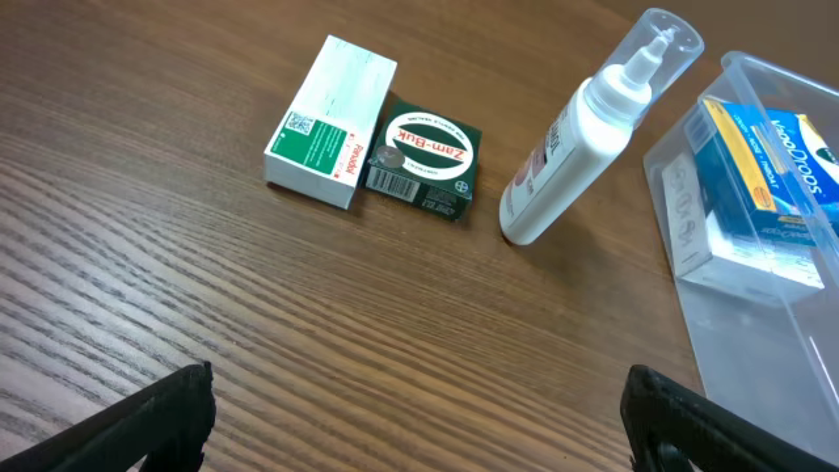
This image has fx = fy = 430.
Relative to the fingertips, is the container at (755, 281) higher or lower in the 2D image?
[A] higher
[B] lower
[A] higher

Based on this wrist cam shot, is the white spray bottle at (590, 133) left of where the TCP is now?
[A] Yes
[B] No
[B] No

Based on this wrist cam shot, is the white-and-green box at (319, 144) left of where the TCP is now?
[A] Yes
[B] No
[A] Yes

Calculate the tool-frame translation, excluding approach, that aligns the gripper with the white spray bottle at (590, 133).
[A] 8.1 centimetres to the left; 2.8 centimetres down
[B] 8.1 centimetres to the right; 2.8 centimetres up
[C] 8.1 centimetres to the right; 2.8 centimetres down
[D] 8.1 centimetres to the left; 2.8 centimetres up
[B] 8.1 centimetres to the right; 2.8 centimetres up

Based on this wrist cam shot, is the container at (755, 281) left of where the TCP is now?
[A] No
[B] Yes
[A] No

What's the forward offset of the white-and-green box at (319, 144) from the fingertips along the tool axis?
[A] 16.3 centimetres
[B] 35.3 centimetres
[A] 16.3 centimetres

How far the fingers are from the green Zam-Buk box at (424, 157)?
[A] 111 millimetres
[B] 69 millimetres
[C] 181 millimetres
[C] 181 millimetres

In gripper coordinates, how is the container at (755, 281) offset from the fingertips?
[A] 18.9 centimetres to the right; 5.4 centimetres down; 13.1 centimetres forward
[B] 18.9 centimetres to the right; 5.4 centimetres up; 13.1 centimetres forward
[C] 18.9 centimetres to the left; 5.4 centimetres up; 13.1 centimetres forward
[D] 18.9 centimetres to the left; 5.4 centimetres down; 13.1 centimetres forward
[A] 18.9 centimetres to the right; 5.4 centimetres down; 13.1 centimetres forward

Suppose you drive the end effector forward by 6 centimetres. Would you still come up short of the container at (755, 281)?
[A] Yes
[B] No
[A] Yes

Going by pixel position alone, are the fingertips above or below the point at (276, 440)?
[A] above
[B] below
[A] above

